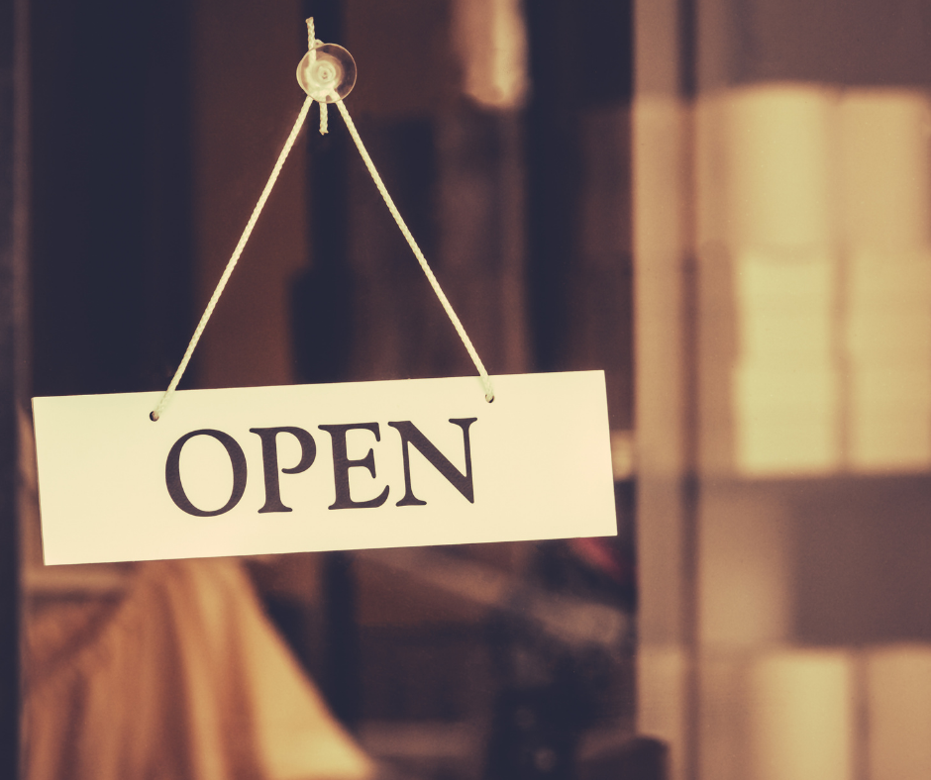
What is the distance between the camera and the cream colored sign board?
65.5cm
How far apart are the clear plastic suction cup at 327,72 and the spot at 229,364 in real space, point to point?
16.4cm
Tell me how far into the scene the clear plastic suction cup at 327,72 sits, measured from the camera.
66.4cm
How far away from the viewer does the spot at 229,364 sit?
67.2cm
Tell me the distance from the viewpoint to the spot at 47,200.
67.1cm
